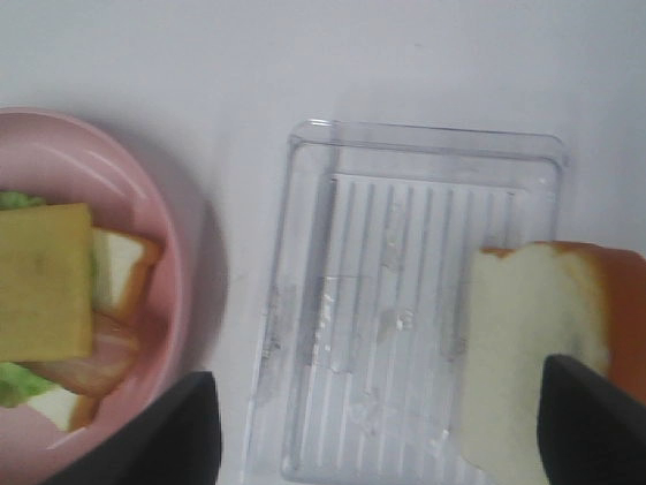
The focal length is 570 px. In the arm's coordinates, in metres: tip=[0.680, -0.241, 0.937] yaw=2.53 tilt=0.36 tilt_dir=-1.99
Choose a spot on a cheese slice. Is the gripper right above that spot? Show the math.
Cheese slice: pixel (45, 282)
Where the gripper would land: (385, 306)
Gap right in the image ≈ -0.176 m
Gap up in the image ≈ 0.014 m
Image right, in the arm's axes = (cos(yaw), sin(yaw)) = (cos(2.53), sin(2.53)) = (-0.819, 0.574)
Image up, in the arm's axes = (-sin(yaw), cos(yaw)) = (-0.574, -0.819)
Move = gap right × image right + gap up × image up = -0.176 × (-0.819, 0.574) + 0.014 × (-0.574, -0.819) = (0.136, -0.112) m
New position = tip + move = (0.680, -0.241) + (0.136, -0.112) = (0.816, -0.353) m
Length of the move = √(0.136² + (-0.112)²) = 0.176 m
Lined up (within 0.02 m)? 0.176 ≥ 0.02, so no
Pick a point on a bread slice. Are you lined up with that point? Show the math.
Bread slice: pixel (518, 346)
Where the gripper would land: (385, 306)
Gap right in the image ≈ 0.055 m
Gap up in the image ≈ -0.008 m
Image right, in the arm's axes = (cos(yaw), sin(yaw)) = (cos(2.53), sin(2.53)) = (-0.819, 0.574)
Image up, in the arm's axes = (-sin(yaw), cos(yaw)) = (-0.574, -0.819)
Move = gap right × image right + gap up × image up = 0.055 × (-0.819, 0.574) + (-0.008) × (-0.574, -0.819) = (-0.040, 0.038) m
New position = tip + move = (0.680, -0.241) + (-0.040, 0.038) = (0.640, -0.203) m
Length of the move = √((-0.040)² + 0.038²) = 0.055 m
Lined up (within 0.02 m)? 0.055 ≥ 0.02, so no
